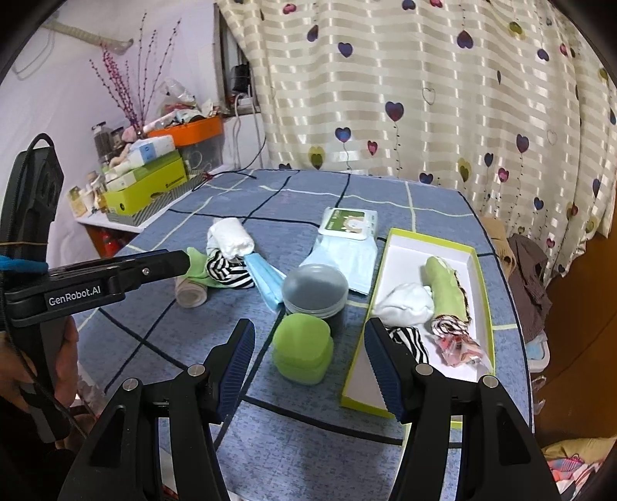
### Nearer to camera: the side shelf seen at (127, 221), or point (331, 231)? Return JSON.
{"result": "point (331, 231)"}

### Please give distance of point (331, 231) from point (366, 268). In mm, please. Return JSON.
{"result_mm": 65}

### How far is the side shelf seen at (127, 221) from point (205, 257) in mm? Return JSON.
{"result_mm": 419}

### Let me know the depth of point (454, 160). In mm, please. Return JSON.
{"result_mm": 597}

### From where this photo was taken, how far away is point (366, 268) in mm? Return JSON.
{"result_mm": 280}

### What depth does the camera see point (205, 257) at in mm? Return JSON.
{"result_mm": 342}

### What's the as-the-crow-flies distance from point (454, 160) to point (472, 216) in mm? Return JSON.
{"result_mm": 275}

